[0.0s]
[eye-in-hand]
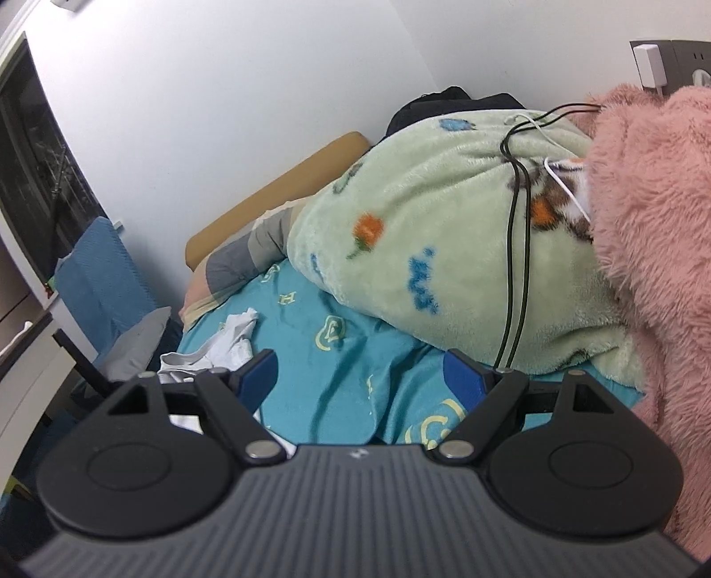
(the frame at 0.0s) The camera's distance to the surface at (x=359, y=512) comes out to 4 centimetres.
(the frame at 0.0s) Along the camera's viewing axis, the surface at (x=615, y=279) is 19 centimetres out.
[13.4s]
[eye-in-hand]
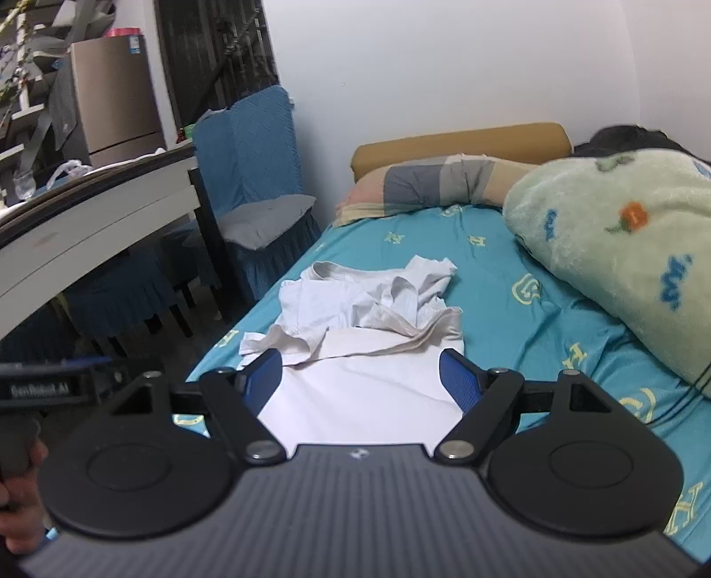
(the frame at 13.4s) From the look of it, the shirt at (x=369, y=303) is 47 centimetres from the camera.
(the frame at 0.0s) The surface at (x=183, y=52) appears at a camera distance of 98 centimetres.
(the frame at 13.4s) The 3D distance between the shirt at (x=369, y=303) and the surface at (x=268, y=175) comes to 107 centimetres.
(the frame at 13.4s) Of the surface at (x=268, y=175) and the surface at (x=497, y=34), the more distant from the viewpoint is the surface at (x=268, y=175).
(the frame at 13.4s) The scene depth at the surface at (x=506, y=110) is 107 centimetres.
